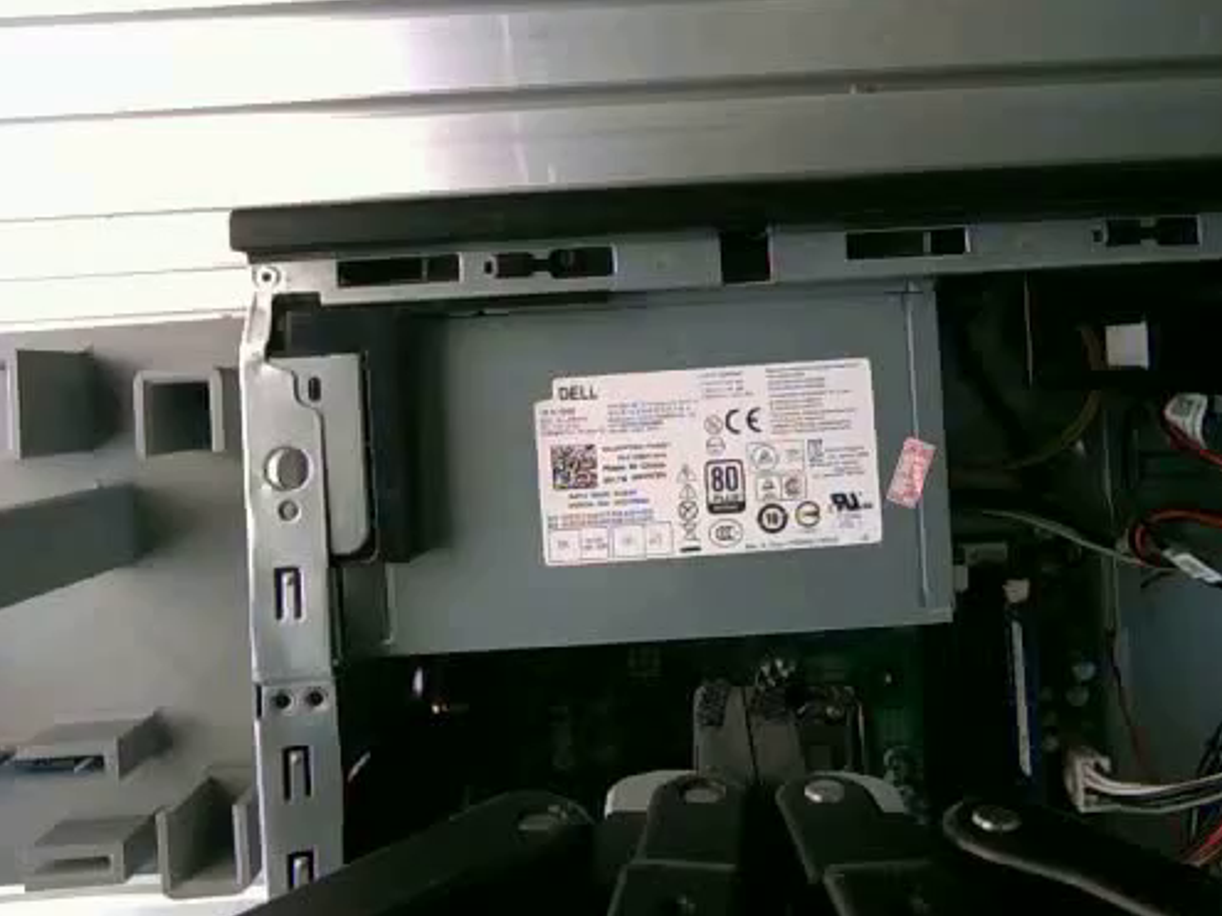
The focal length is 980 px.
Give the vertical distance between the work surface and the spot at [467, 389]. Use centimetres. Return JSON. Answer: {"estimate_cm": 15.4}
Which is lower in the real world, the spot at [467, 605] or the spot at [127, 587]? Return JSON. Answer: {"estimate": "spot at [127, 587]"}
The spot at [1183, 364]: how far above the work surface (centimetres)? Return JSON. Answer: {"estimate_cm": 5.7}
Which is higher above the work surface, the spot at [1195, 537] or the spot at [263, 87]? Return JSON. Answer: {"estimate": "spot at [1195, 537]"}
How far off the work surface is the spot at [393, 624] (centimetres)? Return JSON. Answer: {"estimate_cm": 15.3}
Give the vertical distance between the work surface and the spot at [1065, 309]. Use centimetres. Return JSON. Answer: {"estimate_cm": 15.0}
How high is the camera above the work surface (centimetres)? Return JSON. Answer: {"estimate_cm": 37.7}
